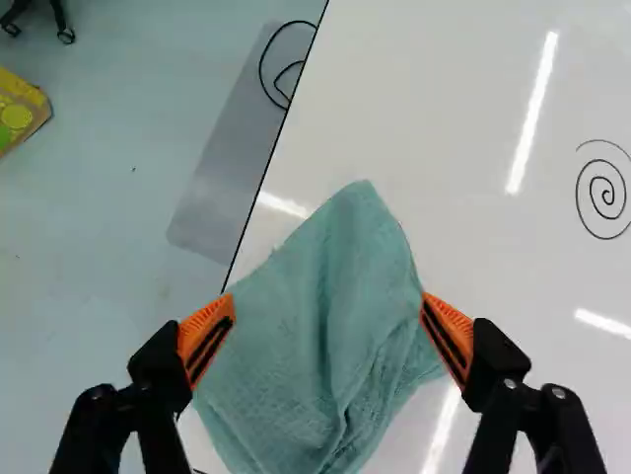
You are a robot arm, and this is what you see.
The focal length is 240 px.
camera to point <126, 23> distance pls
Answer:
Approx. 112.7 centimeters.
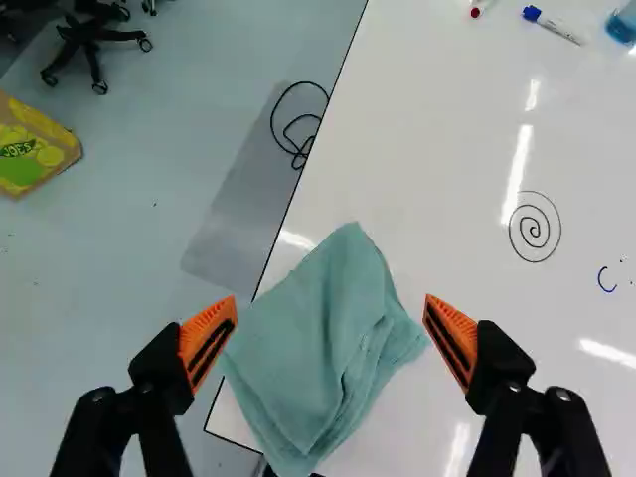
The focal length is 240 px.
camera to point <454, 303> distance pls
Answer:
Approx. 29.5 centimeters.
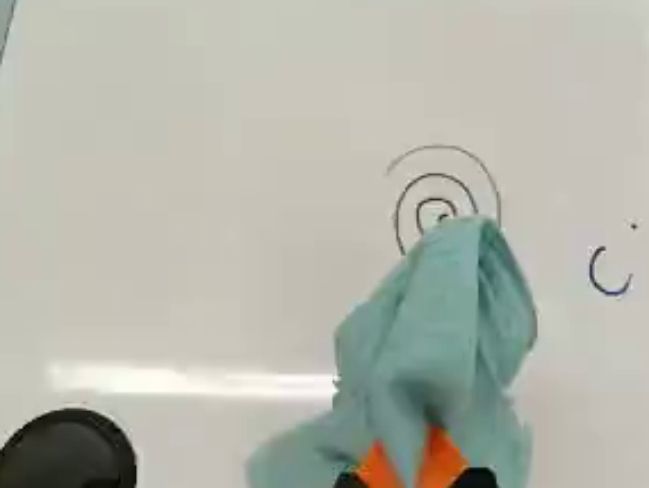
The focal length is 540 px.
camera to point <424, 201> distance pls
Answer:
Approx. 37.6 centimeters.
